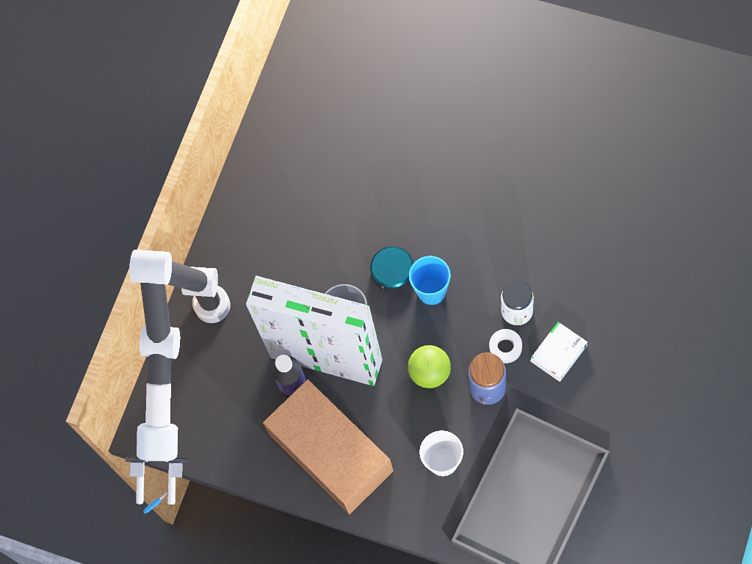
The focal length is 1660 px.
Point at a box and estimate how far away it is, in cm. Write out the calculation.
Position in the image: (328, 446)
Edge pixels: (284, 401), (373, 491)
Apparent size = √((373 - 284)² + (491 - 401)²) = 127 px
Actual size ≈ 23.3 cm
Distance = focal length × actual size / apparent size = 1660 × 23.3 / 127 = 304.6 cm
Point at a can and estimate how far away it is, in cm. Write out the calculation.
Position in the image: (391, 269)
Edge pixels: (387, 290), (394, 247)
Apparent size = √((394 - 387)² + (290 - 247)²) = 44 px
Actual size ≈ 8.8 cm
Distance = focal length × actual size / apparent size = 1660 × 8.8 / 44 = 332.0 cm
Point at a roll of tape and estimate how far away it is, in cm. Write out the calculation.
Position in the image: (507, 336)
Edge pixels: (493, 335), (519, 355)
Apparent size = √((519 - 493)² + (355 - 335)²) = 33 px
Actual size ≈ 6.3 cm
Distance = focal length × actual size / apparent size = 1660 × 6.3 / 33 = 316.9 cm
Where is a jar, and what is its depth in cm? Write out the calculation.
Position in the image: (517, 302)
Edge pixels: (501, 302), (532, 302)
Apparent size = 532 - 501 = 31 px
Actual size ≈ 5.7 cm
Distance = focal length × actual size / apparent size = 1660 × 5.7 / 31 = 305.2 cm
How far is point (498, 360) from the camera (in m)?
3.037
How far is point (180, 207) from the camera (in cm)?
315.9
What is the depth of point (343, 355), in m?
3.025
